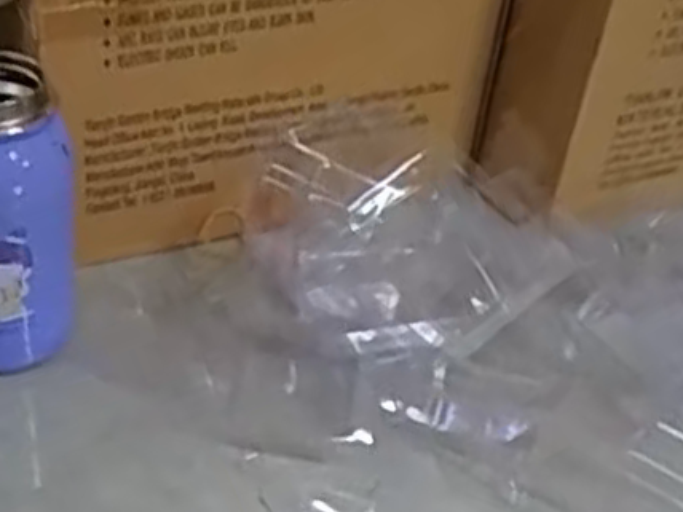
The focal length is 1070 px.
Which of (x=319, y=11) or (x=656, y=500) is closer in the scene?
(x=656, y=500)

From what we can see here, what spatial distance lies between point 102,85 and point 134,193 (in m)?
0.072

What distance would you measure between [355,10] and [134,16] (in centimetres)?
13.1

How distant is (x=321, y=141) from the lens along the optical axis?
0.630 metres

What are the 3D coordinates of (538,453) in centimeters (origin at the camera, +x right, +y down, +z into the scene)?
(9.1, 9.2, 51.8)

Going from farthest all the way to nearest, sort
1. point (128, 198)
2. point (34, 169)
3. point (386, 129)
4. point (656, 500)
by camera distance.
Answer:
point (386, 129) > point (128, 198) > point (656, 500) > point (34, 169)

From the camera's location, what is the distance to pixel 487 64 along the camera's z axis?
0.661m

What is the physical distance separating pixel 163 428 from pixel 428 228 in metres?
0.174

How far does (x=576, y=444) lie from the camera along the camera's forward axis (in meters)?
0.523

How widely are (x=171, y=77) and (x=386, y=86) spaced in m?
0.138

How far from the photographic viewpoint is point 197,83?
564mm

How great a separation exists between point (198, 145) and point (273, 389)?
0.147m

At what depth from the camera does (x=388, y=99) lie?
25.06 inches

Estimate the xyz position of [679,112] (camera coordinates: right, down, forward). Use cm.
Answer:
(19.8, -8.5, 66.9)

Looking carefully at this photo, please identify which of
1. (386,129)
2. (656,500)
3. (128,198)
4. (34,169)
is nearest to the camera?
(34,169)

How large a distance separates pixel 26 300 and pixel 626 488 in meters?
0.286

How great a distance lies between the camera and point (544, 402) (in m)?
0.536

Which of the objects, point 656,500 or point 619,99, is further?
point 619,99

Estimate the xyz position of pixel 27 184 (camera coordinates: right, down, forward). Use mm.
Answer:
(-136, -31, 453)

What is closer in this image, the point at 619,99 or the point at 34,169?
the point at 34,169

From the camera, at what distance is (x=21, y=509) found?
0.441 meters

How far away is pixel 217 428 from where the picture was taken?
499mm

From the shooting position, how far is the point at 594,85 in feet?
2.028
